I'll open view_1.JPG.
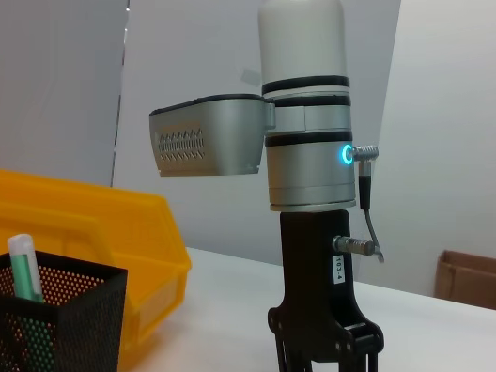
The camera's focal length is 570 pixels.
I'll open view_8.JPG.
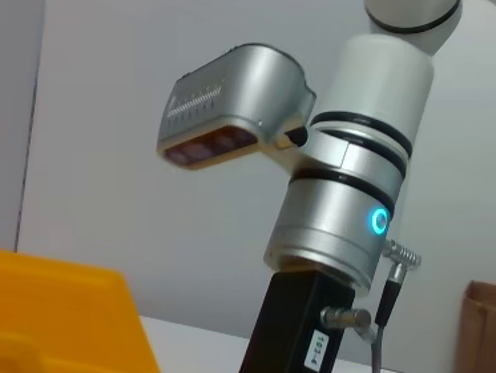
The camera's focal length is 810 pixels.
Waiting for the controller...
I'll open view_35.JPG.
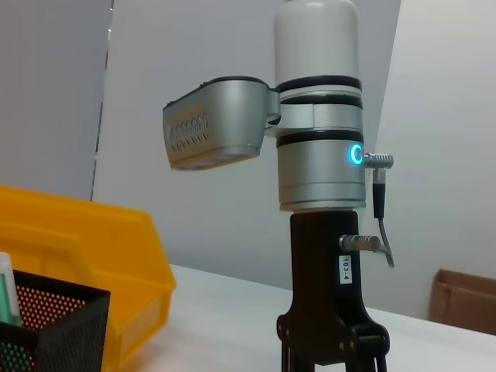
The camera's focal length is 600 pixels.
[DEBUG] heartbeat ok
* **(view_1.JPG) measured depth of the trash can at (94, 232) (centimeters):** 40.7
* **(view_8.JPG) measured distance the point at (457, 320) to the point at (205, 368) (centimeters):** 235.4
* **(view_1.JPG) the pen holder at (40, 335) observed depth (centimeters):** 27.1
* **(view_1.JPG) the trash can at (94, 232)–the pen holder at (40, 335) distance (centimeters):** 14.2
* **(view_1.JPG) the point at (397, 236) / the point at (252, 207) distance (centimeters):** 212.3
